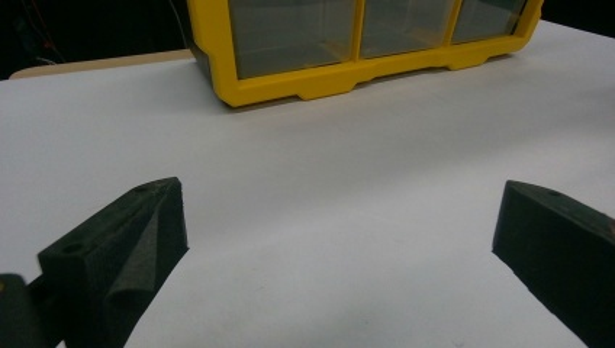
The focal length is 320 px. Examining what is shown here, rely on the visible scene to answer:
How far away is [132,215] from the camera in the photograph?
69 millimetres

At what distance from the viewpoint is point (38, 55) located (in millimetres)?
1009

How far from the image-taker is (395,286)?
0.147 metres

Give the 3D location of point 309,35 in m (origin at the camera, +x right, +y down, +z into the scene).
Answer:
(0.003, -0.119, 0.271)

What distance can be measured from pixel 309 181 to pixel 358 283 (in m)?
0.077

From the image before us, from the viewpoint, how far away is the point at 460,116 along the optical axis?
0.913 feet

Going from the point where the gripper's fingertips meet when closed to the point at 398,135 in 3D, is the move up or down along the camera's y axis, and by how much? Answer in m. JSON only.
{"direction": "up", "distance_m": 0.037}

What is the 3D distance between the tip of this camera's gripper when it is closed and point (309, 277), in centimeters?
5.8

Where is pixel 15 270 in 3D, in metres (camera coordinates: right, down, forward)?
(-0.133, 0.044, 0.143)

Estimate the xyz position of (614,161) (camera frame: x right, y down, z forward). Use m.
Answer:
(0.228, -0.009, 0.231)

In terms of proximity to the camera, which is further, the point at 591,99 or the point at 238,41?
the point at 591,99

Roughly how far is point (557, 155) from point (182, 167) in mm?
276

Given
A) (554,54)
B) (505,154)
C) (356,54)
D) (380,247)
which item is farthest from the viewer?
(554,54)

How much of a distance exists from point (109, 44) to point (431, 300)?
4.201 ft

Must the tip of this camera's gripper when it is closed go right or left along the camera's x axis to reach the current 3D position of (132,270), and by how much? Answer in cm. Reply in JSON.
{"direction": "left", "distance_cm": 4.8}

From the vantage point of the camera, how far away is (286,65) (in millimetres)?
277

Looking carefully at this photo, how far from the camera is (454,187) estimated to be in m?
0.205

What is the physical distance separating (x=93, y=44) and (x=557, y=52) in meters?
1.260

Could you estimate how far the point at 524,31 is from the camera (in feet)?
1.242

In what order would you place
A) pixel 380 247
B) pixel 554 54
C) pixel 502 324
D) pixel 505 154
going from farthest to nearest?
pixel 554 54
pixel 505 154
pixel 380 247
pixel 502 324

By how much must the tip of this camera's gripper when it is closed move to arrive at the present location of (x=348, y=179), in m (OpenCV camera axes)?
(0.018, -0.003, 0.096)

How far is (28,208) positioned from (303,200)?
0.160 meters

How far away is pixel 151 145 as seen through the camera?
0.765 feet

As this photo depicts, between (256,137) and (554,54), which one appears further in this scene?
(554,54)

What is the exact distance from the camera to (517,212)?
0.080 m

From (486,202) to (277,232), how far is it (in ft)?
0.428

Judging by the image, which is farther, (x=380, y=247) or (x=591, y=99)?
(x=591, y=99)
